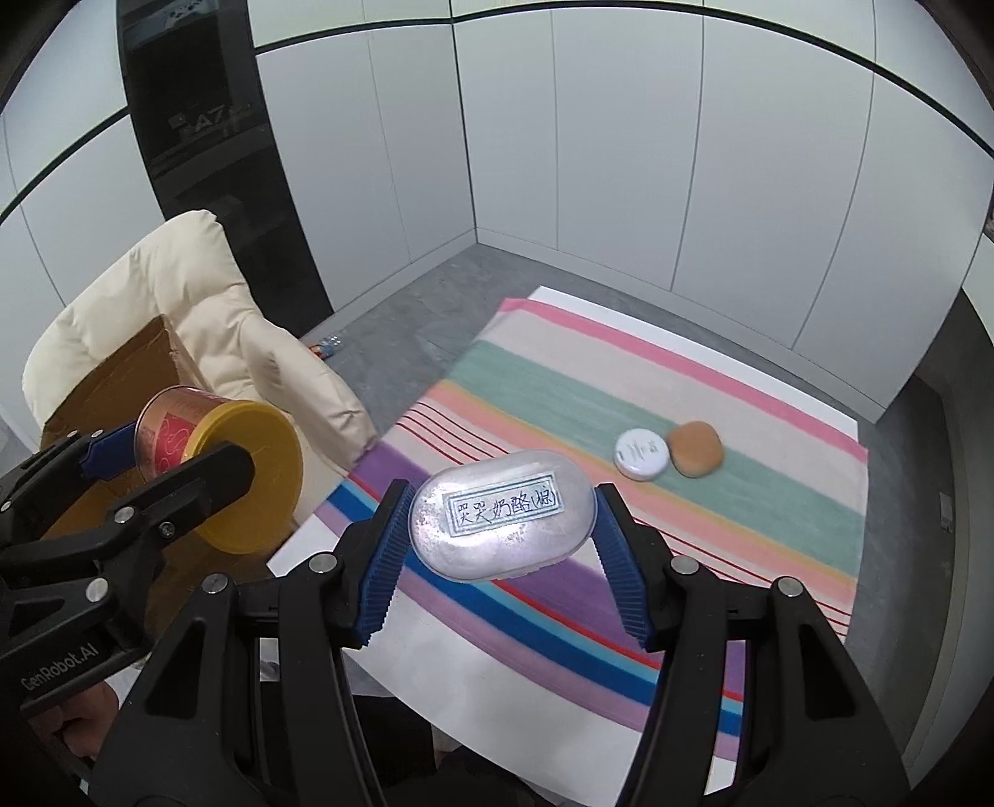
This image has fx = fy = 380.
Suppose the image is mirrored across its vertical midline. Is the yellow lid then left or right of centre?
right
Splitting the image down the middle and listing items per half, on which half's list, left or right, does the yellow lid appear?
left
